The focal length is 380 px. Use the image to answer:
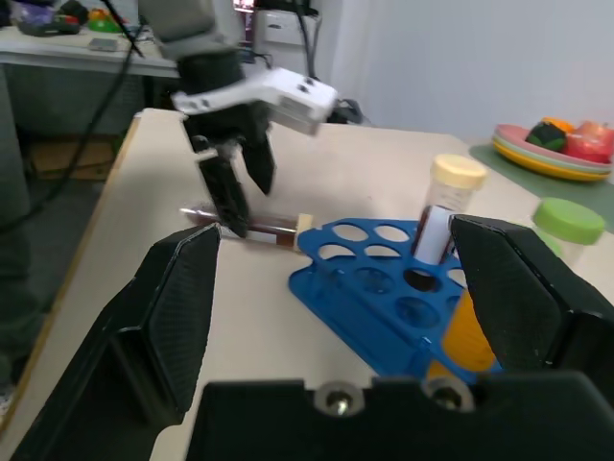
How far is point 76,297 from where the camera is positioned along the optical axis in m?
0.258

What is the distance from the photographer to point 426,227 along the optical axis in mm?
254

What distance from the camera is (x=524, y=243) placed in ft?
0.246

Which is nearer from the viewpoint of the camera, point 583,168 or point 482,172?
point 482,172

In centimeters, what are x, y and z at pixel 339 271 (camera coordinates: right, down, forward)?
(2.4, 2.8, 25.1)

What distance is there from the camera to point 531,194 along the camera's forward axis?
54.9cm

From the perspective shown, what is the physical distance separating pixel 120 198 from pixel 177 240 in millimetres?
325

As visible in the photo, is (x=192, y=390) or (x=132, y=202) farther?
(x=132, y=202)

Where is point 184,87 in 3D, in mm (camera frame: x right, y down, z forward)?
(-84, -101, 269)

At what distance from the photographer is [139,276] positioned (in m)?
0.070

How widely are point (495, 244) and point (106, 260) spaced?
11.23 inches

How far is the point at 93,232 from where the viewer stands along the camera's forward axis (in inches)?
12.46

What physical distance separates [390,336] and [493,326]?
14.3cm

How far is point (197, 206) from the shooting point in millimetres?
346

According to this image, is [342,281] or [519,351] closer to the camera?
[519,351]

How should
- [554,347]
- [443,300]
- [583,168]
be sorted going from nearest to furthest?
[554,347]
[443,300]
[583,168]

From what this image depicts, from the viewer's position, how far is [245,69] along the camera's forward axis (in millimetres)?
274

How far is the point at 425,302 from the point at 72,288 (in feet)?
0.786

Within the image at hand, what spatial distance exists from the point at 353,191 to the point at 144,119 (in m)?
0.342

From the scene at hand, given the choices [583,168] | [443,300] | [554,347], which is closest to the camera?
[554,347]

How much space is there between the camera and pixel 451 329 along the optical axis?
0.198 meters

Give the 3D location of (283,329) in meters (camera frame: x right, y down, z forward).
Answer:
(-0.013, 0.067, 0.255)

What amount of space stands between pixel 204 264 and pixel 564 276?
0.239 feet
